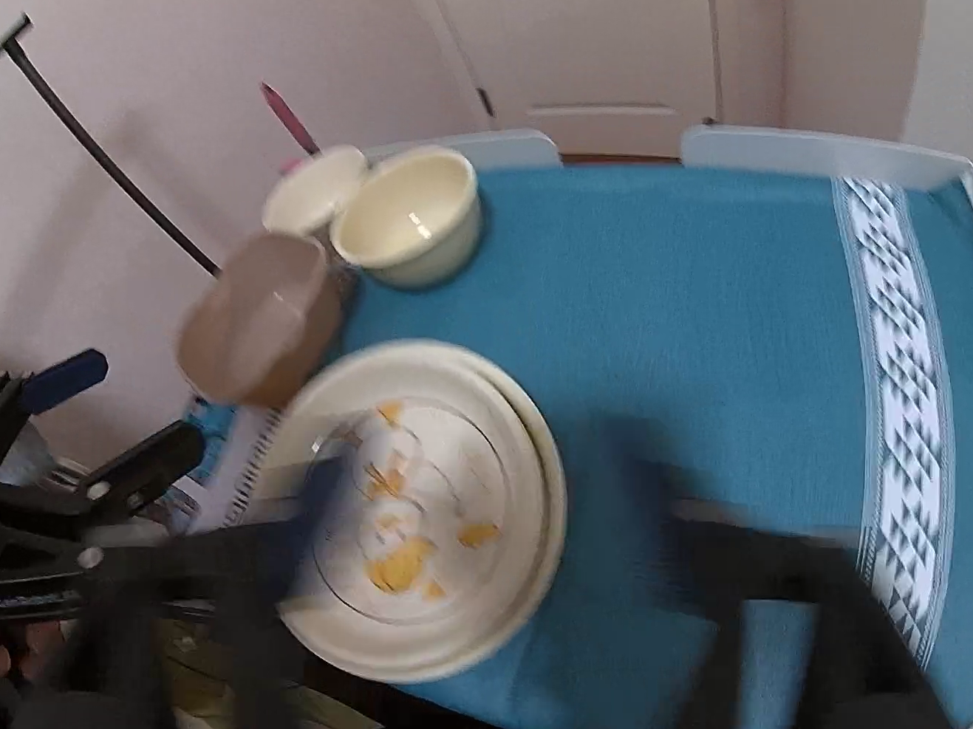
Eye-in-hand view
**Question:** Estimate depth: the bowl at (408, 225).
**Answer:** Depth: 35.6 centimetres.

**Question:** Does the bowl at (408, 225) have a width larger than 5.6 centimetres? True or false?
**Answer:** True

